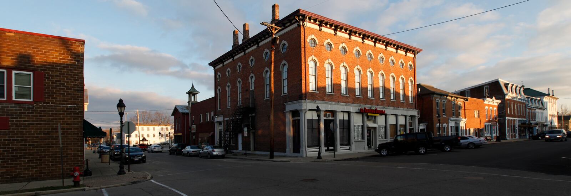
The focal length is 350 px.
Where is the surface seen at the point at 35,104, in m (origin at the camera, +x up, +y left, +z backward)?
(-0.30, 10.89, -15.23)

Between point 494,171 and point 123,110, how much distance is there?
17.4 meters

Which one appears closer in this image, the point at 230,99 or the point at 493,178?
the point at 493,178

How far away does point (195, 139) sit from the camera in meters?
54.1

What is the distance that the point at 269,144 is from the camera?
94.5ft

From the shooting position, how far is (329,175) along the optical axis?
547 inches

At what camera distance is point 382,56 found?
35.1 m

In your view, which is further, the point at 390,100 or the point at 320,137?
the point at 390,100

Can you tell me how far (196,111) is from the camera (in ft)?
177

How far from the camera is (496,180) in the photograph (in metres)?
11.5

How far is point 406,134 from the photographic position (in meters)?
26.7

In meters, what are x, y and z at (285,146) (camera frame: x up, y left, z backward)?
(-3.97, 0.01, -28.67)

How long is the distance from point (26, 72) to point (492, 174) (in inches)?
768

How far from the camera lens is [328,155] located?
2769cm

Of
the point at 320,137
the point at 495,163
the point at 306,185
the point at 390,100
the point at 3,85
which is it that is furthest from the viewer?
the point at 390,100

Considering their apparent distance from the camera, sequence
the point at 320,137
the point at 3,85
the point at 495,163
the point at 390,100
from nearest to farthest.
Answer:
the point at 3,85, the point at 495,163, the point at 320,137, the point at 390,100

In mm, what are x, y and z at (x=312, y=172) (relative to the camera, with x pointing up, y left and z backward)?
(-3263, -1181, -15320)

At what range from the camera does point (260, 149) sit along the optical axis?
32469mm

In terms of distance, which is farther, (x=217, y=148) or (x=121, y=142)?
(x=217, y=148)

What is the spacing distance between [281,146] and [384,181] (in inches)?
700

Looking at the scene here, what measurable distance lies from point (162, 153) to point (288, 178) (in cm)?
4136

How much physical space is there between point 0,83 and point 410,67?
35397mm

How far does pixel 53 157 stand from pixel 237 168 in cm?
844
